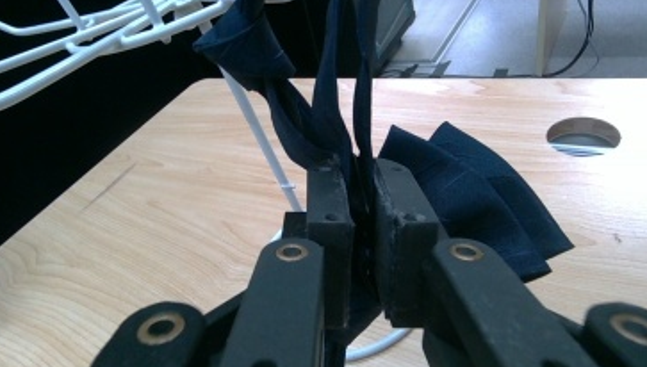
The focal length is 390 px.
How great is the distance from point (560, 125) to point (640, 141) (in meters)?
0.056

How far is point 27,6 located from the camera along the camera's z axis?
0.723 metres

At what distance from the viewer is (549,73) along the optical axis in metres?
1.389

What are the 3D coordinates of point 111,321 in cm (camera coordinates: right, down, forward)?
(-17.3, 11.2, 31.8)

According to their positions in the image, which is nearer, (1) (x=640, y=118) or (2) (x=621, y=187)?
(2) (x=621, y=187)

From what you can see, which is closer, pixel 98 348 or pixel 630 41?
pixel 98 348

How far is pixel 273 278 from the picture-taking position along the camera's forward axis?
6.3cm

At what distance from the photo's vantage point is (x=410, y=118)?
389 mm

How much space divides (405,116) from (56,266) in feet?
1.268

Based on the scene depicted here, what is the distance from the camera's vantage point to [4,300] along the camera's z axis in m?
0.379

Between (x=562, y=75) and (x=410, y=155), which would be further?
(x=562, y=75)

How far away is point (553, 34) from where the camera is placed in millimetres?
1416

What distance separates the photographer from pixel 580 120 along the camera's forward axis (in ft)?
1.048

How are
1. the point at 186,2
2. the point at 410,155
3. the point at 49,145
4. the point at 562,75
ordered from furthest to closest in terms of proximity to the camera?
the point at 562,75 > the point at 49,145 > the point at 186,2 > the point at 410,155

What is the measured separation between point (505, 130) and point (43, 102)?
80.6 cm

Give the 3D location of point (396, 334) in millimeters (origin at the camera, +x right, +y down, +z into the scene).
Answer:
(44, 90, 234)

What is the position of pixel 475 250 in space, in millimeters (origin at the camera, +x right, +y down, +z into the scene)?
(28, 12, 70)

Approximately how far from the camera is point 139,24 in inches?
5.16

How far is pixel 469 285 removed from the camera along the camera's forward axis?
61 mm

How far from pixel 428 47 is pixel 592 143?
1682 mm

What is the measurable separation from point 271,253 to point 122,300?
0.320 metres

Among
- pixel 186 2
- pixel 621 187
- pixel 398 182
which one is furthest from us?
pixel 621 187

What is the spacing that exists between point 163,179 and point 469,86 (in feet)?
1.166
